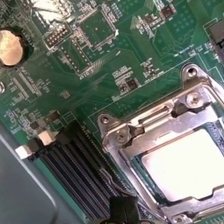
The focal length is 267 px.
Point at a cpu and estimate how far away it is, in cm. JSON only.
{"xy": [191, 164], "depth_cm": 15.4}
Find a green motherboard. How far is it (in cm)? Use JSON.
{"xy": [90, 25], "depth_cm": 14.1}
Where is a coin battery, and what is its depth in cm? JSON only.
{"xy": [7, 47], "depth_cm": 15.1}
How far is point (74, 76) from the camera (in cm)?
15.5
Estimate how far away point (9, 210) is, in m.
0.157
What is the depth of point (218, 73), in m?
0.137
